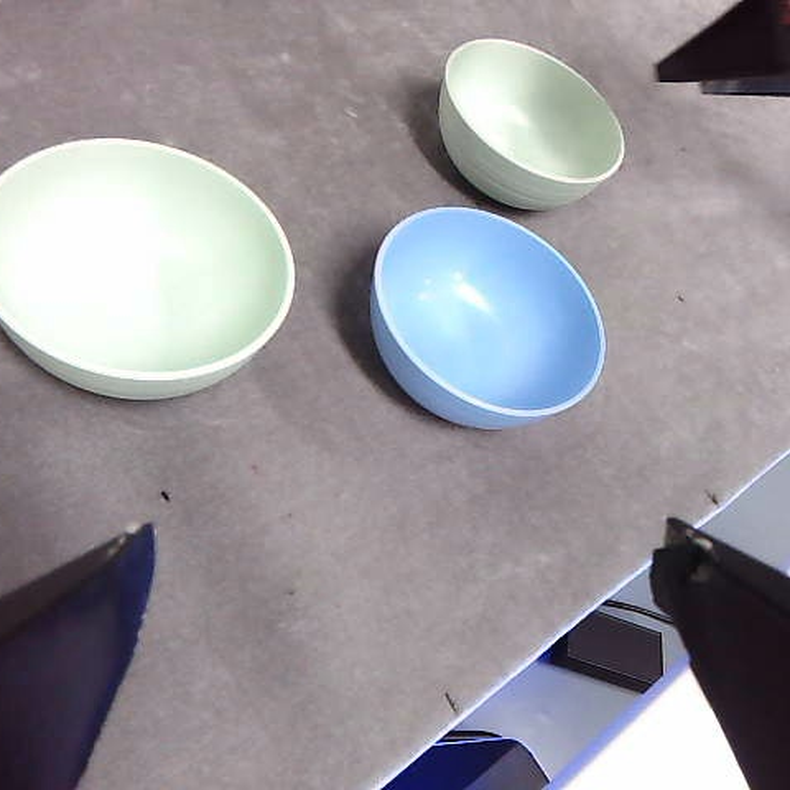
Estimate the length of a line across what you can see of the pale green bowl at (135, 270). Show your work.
Physical span ≈ 13.8 cm
Edges: (25, 159), (235, 369)
Span in the image = √((235 - 25)² + (369 - 159)²) = 297 px
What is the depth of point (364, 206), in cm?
49.2
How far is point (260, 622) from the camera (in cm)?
33.0
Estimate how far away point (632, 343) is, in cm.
51.5
